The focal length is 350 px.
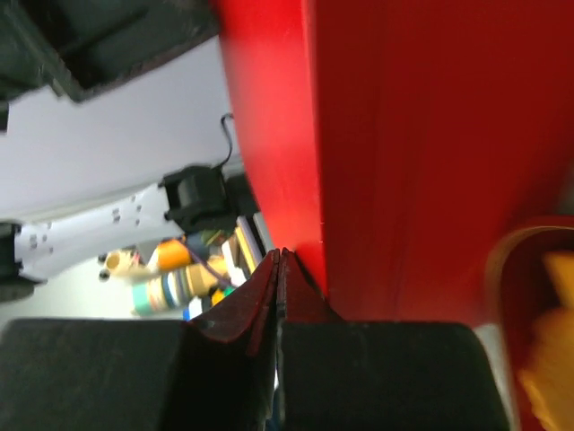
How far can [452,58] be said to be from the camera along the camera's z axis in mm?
74

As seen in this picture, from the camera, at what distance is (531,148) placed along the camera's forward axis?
9.6cm

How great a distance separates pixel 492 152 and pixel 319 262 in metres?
0.055

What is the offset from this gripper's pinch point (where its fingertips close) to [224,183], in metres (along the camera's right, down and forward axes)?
(-0.087, -0.059, 0.325)

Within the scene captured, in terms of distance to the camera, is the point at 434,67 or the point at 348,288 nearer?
the point at 434,67

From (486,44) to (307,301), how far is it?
0.233 ft

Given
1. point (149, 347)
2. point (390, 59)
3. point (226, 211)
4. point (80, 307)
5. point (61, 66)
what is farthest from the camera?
point (80, 307)

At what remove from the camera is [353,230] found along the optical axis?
9.4 cm

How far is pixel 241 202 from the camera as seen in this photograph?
0.474m

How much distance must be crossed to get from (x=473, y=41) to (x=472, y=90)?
11 mm

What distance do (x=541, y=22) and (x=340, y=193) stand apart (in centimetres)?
5.7

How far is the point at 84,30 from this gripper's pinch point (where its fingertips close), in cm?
15.3

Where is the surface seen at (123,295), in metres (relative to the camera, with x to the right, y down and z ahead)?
(-1.329, 0.641, 2.735)

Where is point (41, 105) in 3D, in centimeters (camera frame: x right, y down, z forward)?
(-42.8, -18.3, 59.2)

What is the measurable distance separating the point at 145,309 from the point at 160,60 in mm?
2760

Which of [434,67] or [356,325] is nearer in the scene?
[356,325]

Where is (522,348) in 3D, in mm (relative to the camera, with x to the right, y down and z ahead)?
(77, 45, 117)

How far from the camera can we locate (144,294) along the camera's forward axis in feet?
8.624

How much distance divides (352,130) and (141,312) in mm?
2895

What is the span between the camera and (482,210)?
10.4 centimetres

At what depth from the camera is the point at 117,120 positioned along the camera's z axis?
0.666m

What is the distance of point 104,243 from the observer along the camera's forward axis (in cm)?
44.6

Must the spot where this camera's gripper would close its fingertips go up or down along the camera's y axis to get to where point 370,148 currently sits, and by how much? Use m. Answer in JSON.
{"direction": "up", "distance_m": 0.033}

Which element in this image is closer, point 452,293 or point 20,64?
point 452,293

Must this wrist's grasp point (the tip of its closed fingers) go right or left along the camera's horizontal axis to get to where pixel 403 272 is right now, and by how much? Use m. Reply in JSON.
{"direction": "right", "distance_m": 0.040}

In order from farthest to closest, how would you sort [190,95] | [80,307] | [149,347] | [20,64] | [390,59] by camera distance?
[80,307] → [190,95] → [20,64] → [390,59] → [149,347]

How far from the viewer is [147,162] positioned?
0.774 meters
